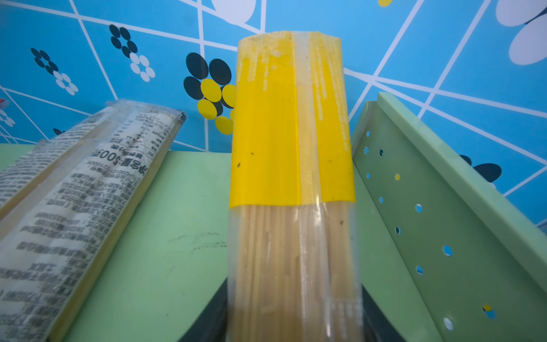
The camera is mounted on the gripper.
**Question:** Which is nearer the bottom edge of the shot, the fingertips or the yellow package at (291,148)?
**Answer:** the fingertips

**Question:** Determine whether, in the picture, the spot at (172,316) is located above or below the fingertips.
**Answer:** below

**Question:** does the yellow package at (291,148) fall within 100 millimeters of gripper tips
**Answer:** yep

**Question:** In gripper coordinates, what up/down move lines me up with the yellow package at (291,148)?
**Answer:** 57 millimeters up

